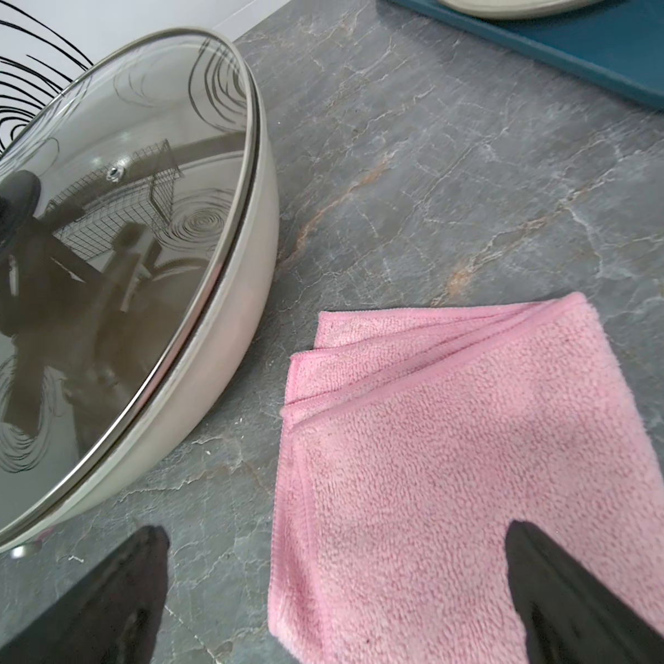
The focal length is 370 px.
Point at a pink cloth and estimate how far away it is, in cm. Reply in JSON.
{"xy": [460, 423], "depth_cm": 16.3}
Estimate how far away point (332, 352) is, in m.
0.208
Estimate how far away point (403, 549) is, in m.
0.155
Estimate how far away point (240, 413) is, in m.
0.229
